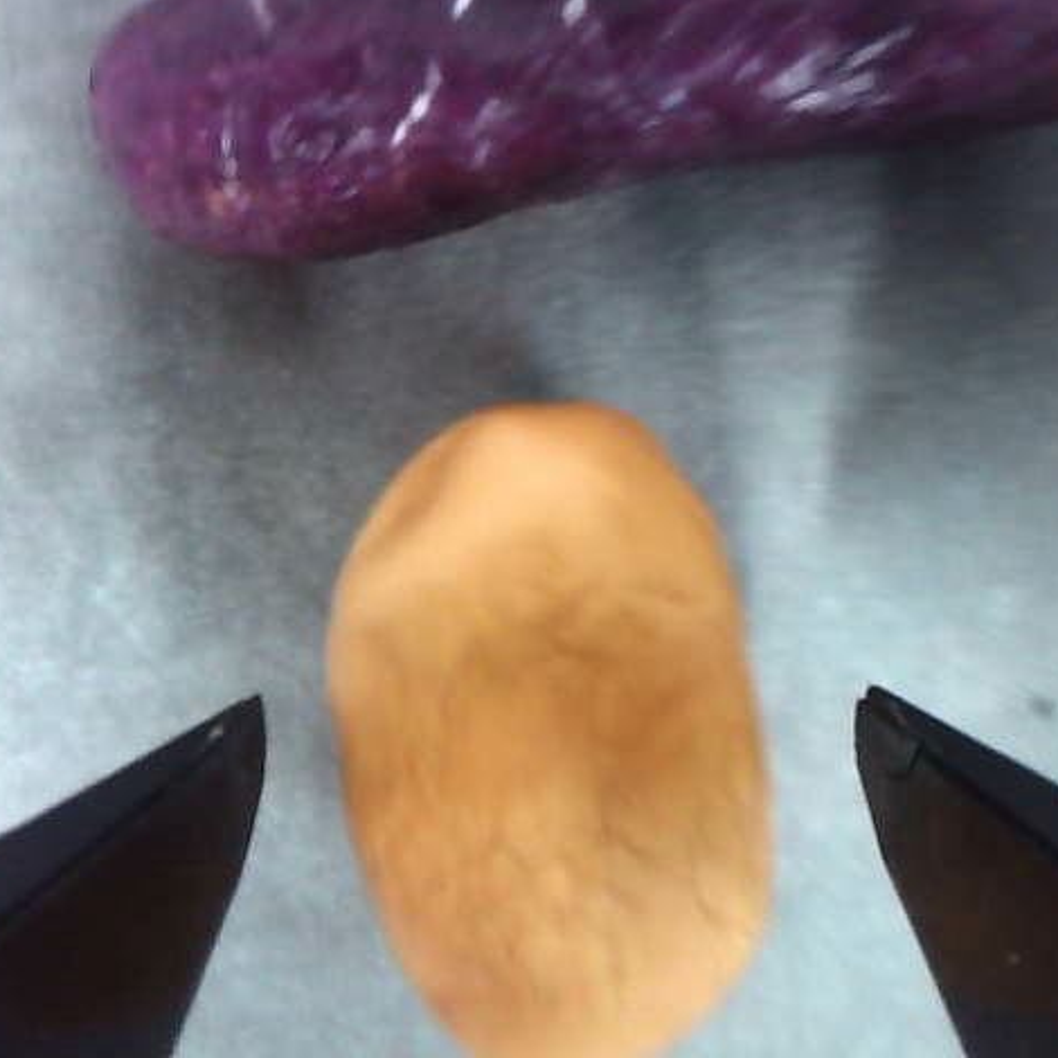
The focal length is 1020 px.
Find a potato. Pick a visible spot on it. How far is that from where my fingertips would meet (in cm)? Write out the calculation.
Where the fingertips would meet: at (563, 725), depth ≈ 13.3 cm
Potato: at (548, 732), depth ≈ 11.9 cm
Forward = object depth − fingertip depth = 11.9 − 13.3 = -1.4 cm
Right of the fingertips ≈ -0.2 cm
Down from the fingertips ≈ -0.2 cm
Total distance = √(forward² + right² + down²) = √((-1.4)² + (-0.2)² + (-0.2)²) = 1.4 cm
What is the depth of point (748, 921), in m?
0.14
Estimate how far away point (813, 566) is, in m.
0.17
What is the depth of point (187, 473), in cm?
17.4
